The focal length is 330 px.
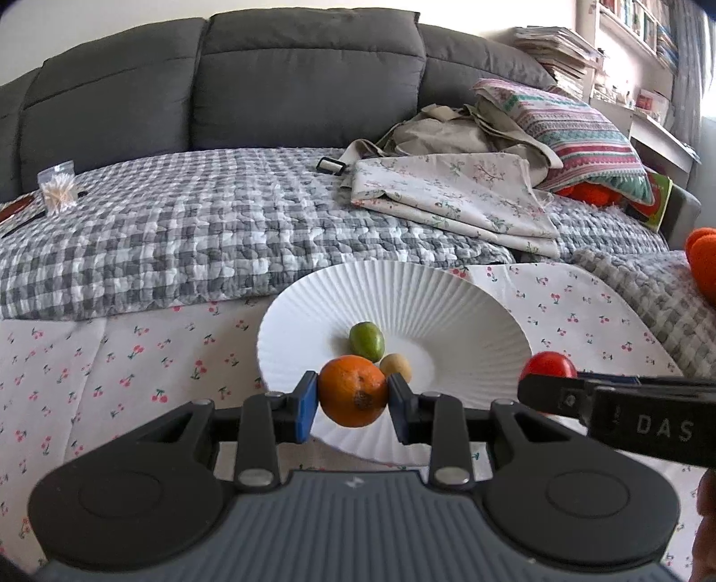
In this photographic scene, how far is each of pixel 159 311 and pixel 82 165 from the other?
2.205 ft

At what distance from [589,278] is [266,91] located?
76.5 centimetres

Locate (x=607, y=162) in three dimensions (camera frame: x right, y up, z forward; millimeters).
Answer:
(503, 274, 475)

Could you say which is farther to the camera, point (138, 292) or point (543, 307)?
point (543, 307)

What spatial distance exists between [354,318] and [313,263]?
82 mm

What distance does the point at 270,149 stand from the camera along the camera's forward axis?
2.254 ft

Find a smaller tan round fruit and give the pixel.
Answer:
[396,366]

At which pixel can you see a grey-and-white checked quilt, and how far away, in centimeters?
(179,233), 32.6 centimeters

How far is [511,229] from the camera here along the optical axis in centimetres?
41.5

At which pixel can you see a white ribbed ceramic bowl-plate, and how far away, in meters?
[470, 309], 0.299 meters

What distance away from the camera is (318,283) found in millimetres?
307

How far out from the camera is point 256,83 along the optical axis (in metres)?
0.66

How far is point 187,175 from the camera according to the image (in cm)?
50.6

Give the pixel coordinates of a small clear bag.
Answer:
[56,188]

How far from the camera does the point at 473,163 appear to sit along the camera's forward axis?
51.3cm

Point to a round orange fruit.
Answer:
(352,391)

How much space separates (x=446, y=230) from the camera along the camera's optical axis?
16.14 inches

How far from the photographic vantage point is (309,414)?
0.374 ft

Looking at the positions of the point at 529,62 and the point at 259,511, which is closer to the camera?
the point at 259,511

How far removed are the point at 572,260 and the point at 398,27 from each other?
76.0cm

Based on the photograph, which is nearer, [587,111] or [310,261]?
[310,261]

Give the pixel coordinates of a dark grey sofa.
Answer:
(291, 76)

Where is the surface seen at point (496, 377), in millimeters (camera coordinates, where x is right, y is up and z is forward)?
(112, -59, 239)
